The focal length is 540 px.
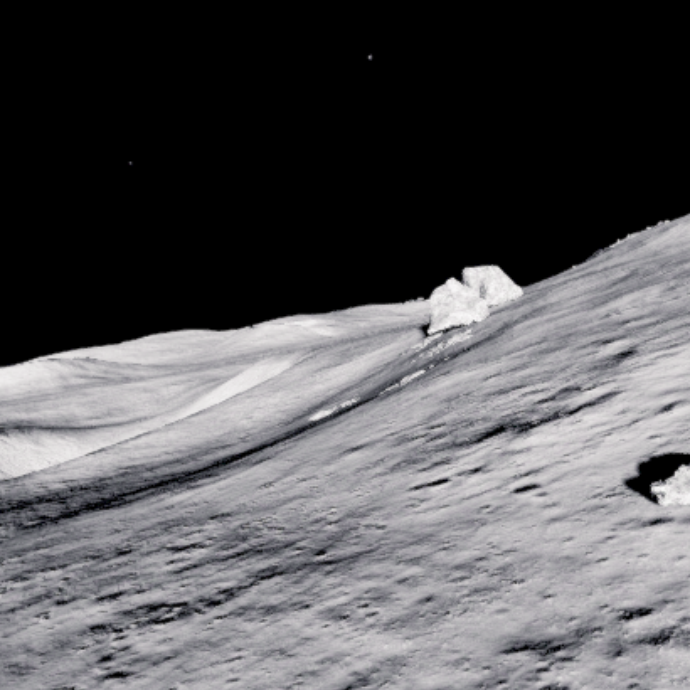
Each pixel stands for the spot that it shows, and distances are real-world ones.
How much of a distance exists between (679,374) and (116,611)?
66.8ft

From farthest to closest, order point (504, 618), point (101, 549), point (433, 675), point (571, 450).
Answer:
point (101, 549) > point (571, 450) > point (504, 618) > point (433, 675)

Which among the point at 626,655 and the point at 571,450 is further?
the point at 571,450

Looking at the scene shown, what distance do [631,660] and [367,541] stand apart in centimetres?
818

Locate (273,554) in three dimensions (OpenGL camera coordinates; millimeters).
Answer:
(-2212, -6495, -17218)

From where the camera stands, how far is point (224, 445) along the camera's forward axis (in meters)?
55.3

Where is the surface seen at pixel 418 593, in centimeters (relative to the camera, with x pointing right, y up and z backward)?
(166, -559, -1250)

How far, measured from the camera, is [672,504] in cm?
1231

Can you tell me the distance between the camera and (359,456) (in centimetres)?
2411

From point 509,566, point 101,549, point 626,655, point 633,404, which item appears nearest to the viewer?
point 626,655

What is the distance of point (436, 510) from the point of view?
1626 cm

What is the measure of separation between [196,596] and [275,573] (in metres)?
2.43

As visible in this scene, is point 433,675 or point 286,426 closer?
point 433,675

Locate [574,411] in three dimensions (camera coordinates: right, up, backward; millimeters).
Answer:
(8433, -2416, -19806)

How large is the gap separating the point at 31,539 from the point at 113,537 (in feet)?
29.5

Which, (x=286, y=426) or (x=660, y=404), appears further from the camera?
(x=286, y=426)

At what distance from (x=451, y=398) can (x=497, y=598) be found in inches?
649

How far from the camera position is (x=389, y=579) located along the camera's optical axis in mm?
13463

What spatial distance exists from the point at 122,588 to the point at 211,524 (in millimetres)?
4430

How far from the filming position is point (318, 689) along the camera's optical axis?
10475 millimetres

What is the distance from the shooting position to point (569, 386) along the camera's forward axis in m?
22.6

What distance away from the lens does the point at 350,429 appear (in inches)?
1161

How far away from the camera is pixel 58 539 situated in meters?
29.1
